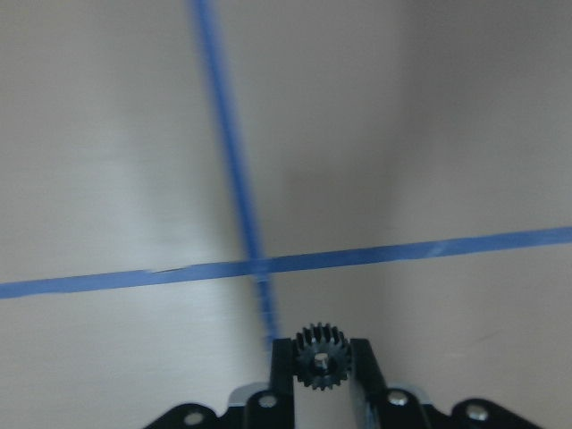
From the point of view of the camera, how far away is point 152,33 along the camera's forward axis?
182mm

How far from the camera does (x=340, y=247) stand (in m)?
0.212

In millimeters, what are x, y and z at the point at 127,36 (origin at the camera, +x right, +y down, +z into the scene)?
(-71, -80, 183)

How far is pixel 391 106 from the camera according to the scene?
192mm

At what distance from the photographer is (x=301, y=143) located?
197 millimetres

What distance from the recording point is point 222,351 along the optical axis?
0.230 metres

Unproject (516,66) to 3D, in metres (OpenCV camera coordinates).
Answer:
(0.103, -0.068, 0.187)

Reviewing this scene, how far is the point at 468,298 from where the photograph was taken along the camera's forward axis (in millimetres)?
221

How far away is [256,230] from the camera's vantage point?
0.209 metres

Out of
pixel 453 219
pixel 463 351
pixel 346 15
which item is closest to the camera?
pixel 346 15

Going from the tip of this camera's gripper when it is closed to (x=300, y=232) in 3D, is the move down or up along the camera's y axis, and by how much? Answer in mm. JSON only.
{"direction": "up", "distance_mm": 49}

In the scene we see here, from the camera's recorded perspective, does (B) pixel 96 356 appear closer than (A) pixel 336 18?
No

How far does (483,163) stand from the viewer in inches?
7.86

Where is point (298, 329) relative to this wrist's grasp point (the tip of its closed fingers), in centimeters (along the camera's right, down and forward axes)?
(-0.7, 0.4, 6.6)

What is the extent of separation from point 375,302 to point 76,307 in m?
0.160

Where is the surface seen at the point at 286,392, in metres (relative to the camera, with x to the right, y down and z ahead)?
(-0.001, 0.051, 0.119)

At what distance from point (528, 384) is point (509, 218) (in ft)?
0.340

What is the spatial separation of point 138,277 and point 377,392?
14.4cm

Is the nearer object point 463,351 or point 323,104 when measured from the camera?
point 323,104

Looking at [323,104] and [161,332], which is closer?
[323,104]

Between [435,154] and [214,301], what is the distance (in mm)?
135

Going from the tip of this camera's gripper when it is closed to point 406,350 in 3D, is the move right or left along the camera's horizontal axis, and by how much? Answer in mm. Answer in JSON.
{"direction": "right", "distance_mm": 53}

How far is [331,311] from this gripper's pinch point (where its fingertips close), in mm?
64

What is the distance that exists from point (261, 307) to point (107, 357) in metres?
0.092

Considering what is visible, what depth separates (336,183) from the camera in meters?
0.202

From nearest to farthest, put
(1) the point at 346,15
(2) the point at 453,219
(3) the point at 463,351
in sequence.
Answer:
(1) the point at 346,15, (2) the point at 453,219, (3) the point at 463,351

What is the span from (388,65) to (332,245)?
0.089m
